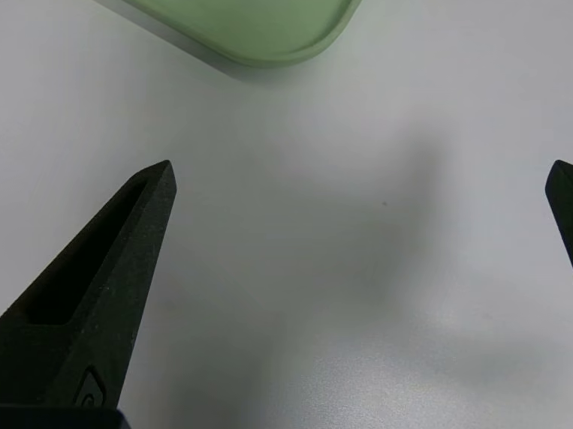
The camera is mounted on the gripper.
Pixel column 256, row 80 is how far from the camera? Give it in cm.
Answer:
Looks like 19.4 cm.
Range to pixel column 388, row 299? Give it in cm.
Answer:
18.7 cm, roughly.
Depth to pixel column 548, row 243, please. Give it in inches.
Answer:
Maybe 7.6 in.
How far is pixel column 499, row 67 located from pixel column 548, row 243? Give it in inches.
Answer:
Somewhere around 3.0 in.
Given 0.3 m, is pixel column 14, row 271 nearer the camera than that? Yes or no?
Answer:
yes
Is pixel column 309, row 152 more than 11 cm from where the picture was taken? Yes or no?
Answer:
yes
